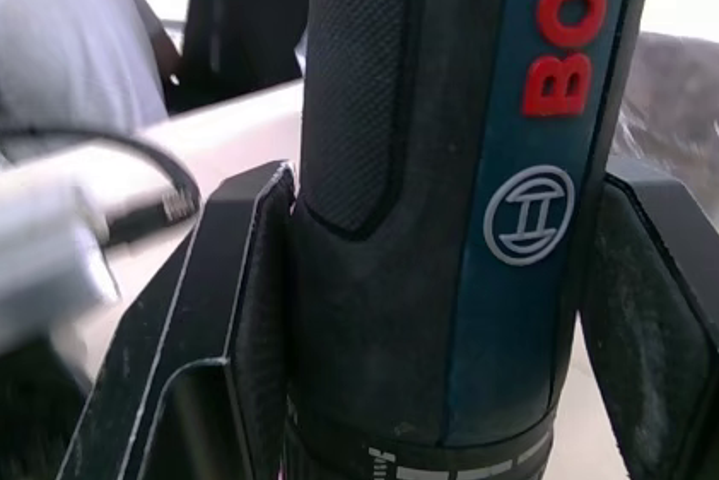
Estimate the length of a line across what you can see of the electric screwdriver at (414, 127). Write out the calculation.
Real size ≈ 3.2 cm
Edges: (302, 119), (609, 143)
Size in the image = sqrt((609 - 302)^2 + (143 - 119)^2) = 308 px
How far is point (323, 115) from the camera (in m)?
0.070
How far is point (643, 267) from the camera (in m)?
0.069
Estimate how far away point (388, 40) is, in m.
0.063
